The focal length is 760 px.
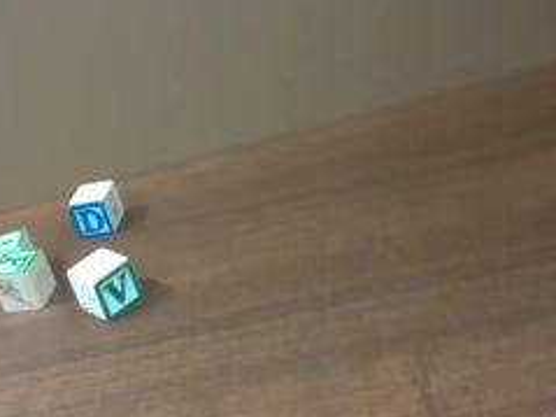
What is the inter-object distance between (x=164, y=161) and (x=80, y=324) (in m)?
0.209

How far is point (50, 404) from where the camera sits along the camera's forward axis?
0.396 meters

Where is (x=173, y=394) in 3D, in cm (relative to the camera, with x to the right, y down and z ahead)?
(-5.4, 9.4, 38.3)

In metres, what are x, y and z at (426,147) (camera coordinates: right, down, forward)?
(0.102, -0.043, 0.548)

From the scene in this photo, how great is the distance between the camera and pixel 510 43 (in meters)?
0.617

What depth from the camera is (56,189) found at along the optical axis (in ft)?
2.061

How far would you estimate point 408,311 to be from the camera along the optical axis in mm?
400

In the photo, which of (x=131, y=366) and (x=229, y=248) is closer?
(x=131, y=366)

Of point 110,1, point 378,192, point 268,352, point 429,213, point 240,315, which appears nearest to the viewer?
point 268,352

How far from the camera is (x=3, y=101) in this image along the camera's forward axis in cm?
58.5

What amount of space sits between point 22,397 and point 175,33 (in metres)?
0.302

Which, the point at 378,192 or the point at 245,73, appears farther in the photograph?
the point at 245,73

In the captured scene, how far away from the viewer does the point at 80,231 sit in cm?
54.5

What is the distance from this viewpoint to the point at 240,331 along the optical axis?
41.5 centimetres

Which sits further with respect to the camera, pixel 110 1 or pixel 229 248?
pixel 110 1

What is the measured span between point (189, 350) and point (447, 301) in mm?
137

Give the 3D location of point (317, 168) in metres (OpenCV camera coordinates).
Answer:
(0.027, -0.029, 0.558)

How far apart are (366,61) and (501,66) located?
109 millimetres

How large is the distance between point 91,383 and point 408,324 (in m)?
0.169

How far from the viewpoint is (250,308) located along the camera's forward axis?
0.432 m

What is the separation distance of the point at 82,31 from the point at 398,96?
0.259 m

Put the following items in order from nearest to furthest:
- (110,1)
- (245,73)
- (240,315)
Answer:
(240,315)
(110,1)
(245,73)

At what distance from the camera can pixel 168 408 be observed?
1.225ft
